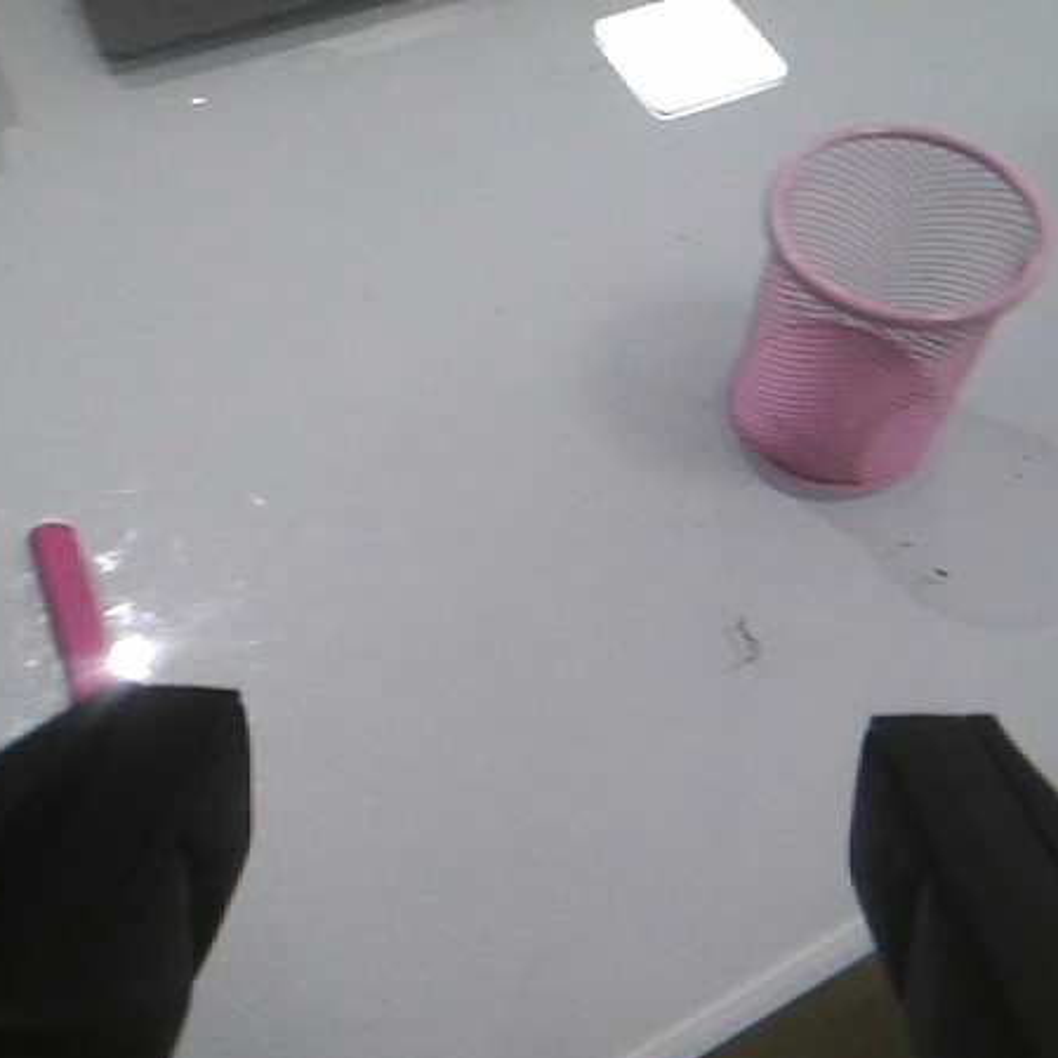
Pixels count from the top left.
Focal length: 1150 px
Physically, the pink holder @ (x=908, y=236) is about 126 millimeters in length.
